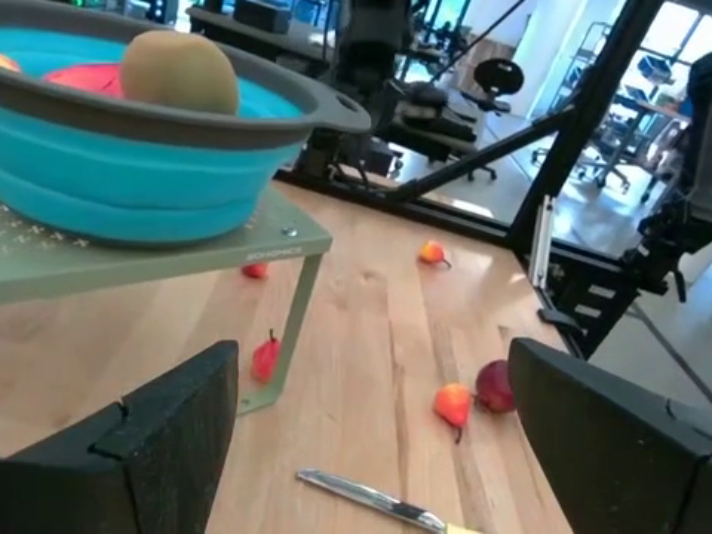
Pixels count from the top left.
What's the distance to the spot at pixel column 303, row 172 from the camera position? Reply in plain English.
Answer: Looking through the camera, the spot at pixel column 303, row 172 is about 0.777 metres away.
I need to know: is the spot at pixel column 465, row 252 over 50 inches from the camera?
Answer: no
